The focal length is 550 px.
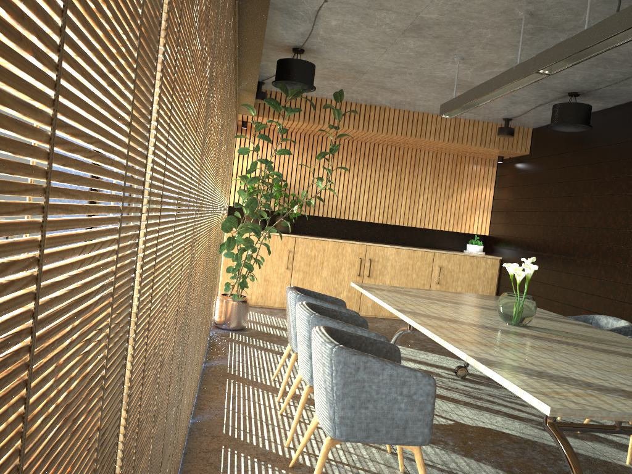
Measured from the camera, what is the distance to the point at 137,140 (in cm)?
91

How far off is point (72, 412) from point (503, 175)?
10.2 metres

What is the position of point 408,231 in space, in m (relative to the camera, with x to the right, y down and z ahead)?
(1.75, -0.10, 10.34)

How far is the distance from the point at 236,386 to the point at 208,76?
3357mm

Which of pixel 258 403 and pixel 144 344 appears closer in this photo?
pixel 144 344

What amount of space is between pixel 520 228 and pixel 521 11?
5255 millimetres

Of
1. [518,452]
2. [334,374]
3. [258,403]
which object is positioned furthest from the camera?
[258,403]

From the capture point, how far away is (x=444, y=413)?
4.83m

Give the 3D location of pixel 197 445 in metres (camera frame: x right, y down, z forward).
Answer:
(-0.79, 1.38, 3.62)

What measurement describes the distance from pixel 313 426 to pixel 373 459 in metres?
0.64

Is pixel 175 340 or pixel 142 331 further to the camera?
pixel 175 340

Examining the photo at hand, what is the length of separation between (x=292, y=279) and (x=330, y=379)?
638 cm

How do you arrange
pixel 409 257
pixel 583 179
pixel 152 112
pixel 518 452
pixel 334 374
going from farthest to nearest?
pixel 409 257
pixel 583 179
pixel 518 452
pixel 334 374
pixel 152 112

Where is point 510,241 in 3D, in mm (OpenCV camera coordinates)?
(3376, 70, 9521)

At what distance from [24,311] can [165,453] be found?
1829 mm

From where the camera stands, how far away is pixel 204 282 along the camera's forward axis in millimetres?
3819

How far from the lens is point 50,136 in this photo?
50cm

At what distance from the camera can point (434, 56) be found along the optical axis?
600cm

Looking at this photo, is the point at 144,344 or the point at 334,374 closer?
the point at 144,344

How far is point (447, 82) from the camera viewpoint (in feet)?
22.8

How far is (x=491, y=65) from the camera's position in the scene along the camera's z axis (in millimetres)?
6076

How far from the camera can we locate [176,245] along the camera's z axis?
1.72m

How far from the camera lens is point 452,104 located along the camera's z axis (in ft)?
19.1
